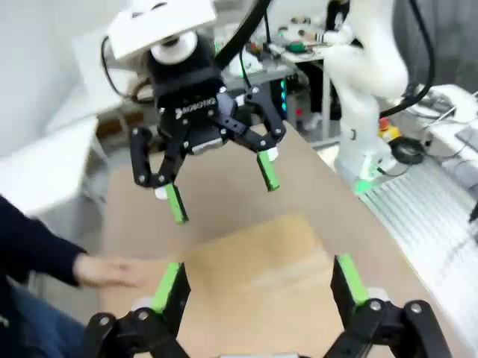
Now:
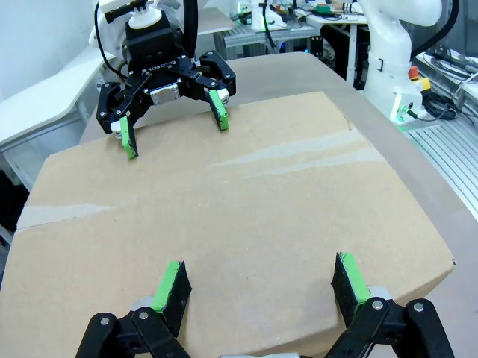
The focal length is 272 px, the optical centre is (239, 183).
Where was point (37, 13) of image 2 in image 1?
[20, 64]
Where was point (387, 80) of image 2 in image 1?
[358, 146]
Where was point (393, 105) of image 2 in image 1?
[364, 165]
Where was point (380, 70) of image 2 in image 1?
[352, 139]
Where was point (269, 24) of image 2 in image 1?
[246, 68]
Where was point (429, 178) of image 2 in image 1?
[386, 252]
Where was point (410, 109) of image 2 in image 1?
[379, 165]
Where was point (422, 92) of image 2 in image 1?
[391, 142]
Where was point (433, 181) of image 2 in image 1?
[389, 255]
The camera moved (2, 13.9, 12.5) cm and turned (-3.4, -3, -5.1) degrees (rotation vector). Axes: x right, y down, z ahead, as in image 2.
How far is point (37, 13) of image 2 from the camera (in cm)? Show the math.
Same point in image 1: (20, 64)
Lens distortion: too large to triangulate
Depth ≈ 131.2 cm
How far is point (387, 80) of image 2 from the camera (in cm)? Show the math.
Same point in image 1: (358, 146)
Lens distortion: too large to triangulate
Depth ≈ 57.1 cm
